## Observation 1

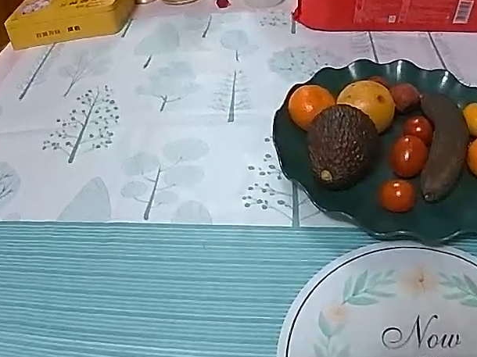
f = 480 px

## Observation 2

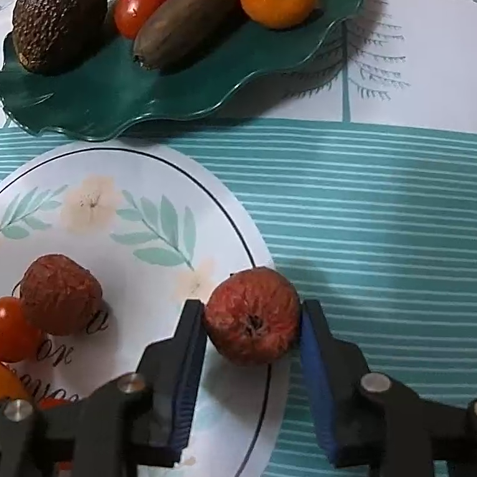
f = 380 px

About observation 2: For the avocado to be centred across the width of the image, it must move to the right.
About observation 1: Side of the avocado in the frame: right.
